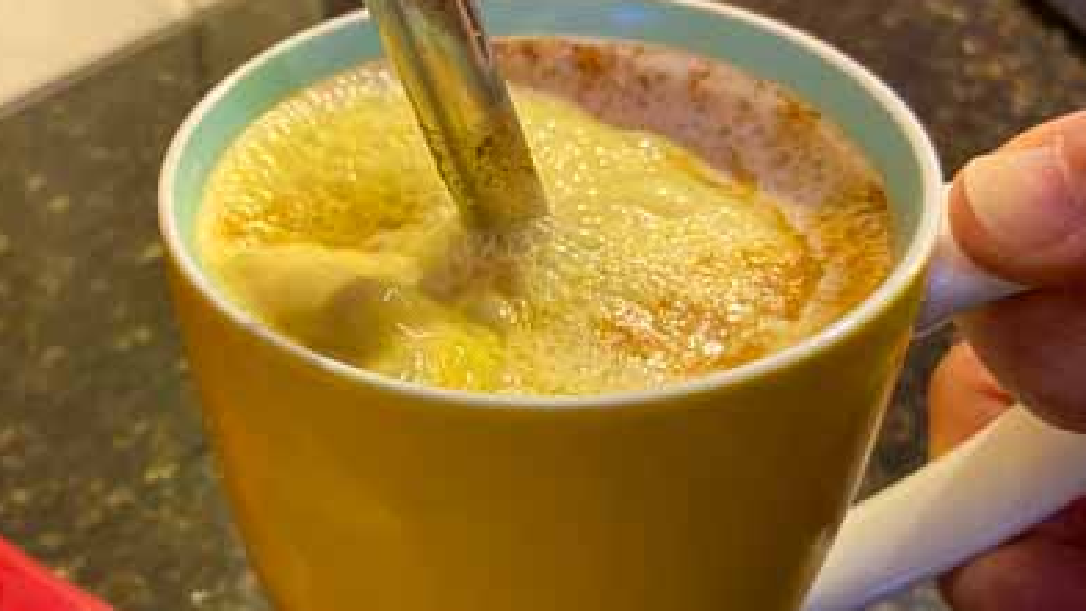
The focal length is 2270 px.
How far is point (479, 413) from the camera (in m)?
0.221
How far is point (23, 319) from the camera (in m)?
0.382
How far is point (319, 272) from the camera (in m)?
0.251
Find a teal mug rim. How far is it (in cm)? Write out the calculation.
Position in the image: (634, 26)
Opposite edges: (164, 164), (932, 147)
Apparent size = sqrt((932 - 164)^2 + (164 - 147)^2) = 768 px
Physical size ≈ 9.1 cm
Distance from the camera = focal length * physical size / apparent size = 2270 * 9.1 / 768 = 26.9 cm
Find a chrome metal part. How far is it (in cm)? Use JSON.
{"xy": [457, 89], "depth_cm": 24.9}
